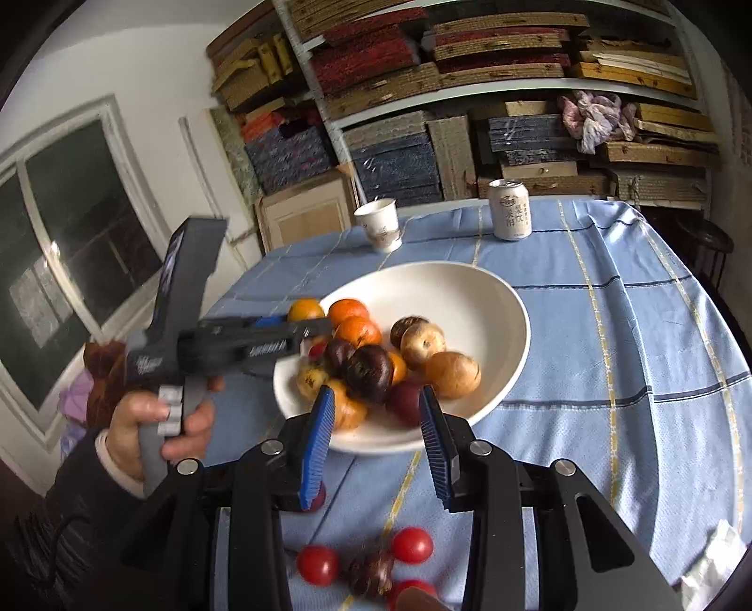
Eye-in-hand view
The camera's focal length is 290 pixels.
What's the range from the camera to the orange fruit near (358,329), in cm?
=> Roughly 27.5 centimetres.
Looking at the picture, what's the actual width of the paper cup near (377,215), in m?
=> Around 0.060 metres across.
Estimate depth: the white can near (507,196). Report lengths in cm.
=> Around 36.3 centimetres.
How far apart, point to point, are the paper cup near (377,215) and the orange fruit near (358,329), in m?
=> Roughly 0.261 metres in a straight line.
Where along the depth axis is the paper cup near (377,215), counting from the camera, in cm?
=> About 46.1 centimetres from the camera.
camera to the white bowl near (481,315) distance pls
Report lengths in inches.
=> Somewhere near 11.4 inches.
